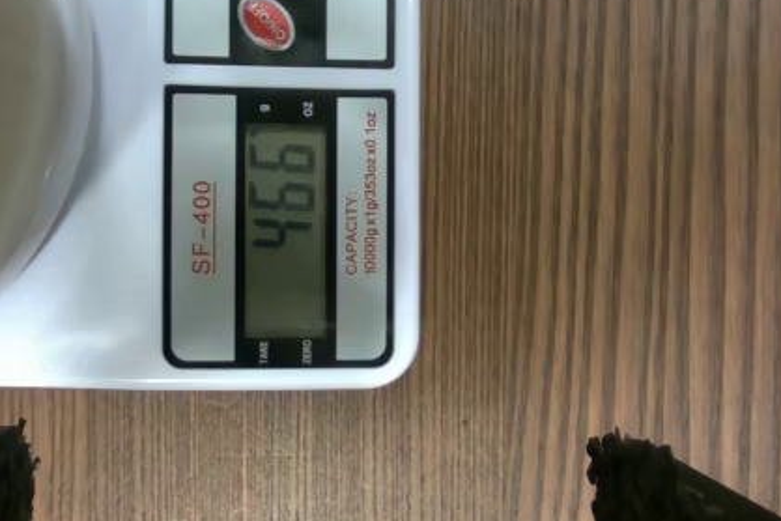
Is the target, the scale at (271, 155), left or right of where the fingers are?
left
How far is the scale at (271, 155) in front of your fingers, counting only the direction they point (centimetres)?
7.2 cm
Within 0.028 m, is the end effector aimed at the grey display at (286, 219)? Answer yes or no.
yes
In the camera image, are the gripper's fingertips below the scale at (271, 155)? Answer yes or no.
yes
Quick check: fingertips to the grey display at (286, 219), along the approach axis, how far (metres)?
0.065 m
